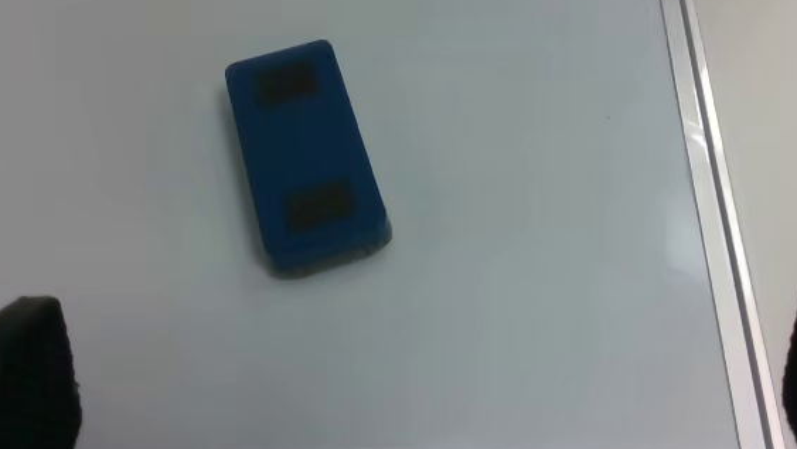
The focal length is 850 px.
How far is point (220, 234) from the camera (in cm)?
40.4
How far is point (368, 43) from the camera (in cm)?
46.9
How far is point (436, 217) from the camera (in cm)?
40.3
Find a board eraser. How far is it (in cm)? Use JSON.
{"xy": [319, 204], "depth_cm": 37.9}
